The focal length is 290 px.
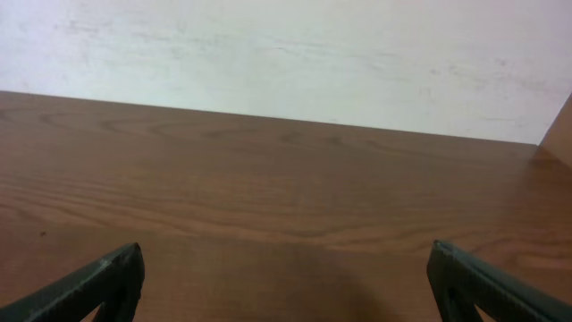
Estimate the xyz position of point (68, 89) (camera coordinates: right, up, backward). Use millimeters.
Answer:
(-442, 143, -590)

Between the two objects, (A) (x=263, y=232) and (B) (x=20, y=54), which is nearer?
(A) (x=263, y=232)

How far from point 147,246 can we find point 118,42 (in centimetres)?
42.4

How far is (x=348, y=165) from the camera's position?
47.2 cm

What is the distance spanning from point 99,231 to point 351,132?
0.448 metres

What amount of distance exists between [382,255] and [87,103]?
2.009 ft

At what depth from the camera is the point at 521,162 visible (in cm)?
53.9

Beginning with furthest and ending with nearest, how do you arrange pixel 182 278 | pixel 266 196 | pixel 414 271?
pixel 266 196, pixel 414 271, pixel 182 278

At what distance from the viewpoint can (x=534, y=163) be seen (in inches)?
21.30

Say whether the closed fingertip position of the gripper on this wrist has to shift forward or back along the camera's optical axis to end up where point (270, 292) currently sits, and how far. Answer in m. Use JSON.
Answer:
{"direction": "forward", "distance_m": 0.173}

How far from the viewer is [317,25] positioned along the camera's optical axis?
50.4cm

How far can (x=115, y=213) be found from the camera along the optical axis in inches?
13.08

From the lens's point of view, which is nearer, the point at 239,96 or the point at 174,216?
the point at 174,216

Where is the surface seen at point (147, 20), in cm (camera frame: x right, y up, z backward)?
(-24.4, 24.9, -51.4)

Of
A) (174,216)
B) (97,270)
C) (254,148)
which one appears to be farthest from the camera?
(254,148)

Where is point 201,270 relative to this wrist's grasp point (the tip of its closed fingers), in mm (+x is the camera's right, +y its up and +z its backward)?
(-79, -72, -185)

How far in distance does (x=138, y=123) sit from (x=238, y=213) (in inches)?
11.90

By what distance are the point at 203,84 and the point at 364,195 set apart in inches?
14.68

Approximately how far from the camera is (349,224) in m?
0.354

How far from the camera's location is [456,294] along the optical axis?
0.079 metres

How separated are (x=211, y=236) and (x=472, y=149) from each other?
1.718 feet

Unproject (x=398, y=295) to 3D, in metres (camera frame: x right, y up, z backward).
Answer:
(0.110, -0.131, -0.277)

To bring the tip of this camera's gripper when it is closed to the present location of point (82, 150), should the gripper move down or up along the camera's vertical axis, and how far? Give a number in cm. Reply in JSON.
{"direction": "up", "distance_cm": 4.8}

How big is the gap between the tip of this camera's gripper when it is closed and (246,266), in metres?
0.210

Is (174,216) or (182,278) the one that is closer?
(182,278)

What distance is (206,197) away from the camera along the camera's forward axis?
0.372 metres

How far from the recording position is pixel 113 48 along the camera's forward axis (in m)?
0.543
